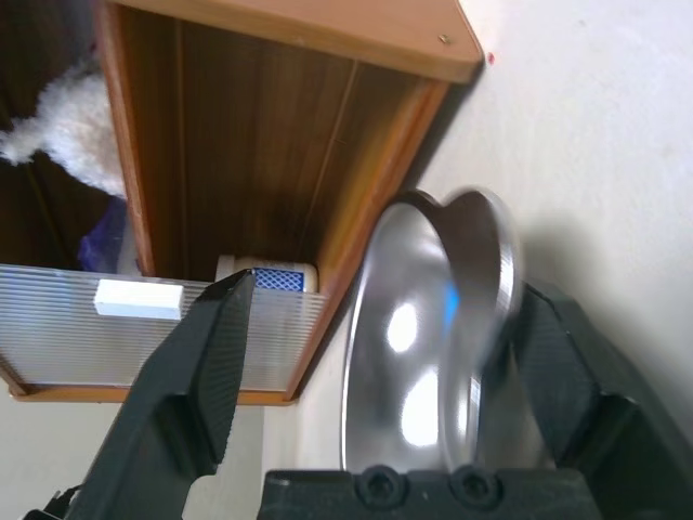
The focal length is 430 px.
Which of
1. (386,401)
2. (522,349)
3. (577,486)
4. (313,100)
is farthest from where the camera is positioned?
(313,100)

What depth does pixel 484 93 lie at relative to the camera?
0.643 feet

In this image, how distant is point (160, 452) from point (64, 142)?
0.282 metres

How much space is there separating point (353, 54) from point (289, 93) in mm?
223

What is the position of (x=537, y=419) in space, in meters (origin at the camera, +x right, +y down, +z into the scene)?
(0.040, 0.033, 0.087)

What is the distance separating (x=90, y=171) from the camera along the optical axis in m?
0.294

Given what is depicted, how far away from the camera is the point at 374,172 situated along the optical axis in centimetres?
25.8

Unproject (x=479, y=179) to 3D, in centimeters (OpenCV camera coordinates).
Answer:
(6.3, -3.7, 19.5)

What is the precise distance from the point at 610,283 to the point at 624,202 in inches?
0.91

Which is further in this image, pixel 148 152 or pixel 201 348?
pixel 148 152

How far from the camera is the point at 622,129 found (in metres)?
0.121

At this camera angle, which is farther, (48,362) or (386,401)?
(48,362)

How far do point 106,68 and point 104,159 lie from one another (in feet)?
0.341

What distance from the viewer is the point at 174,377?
71 millimetres

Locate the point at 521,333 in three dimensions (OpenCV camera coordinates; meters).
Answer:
(0.041, 0.017, 0.096)

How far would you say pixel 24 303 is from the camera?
354mm

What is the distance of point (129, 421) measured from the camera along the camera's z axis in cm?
6.5

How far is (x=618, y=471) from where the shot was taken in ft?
0.234

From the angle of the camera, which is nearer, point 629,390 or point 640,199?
point 629,390

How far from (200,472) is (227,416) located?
0.011m

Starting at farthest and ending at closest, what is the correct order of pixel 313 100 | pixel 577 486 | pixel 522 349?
pixel 313 100
pixel 522 349
pixel 577 486

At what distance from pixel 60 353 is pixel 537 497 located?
0.484 metres

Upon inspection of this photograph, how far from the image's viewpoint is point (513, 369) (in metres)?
0.100
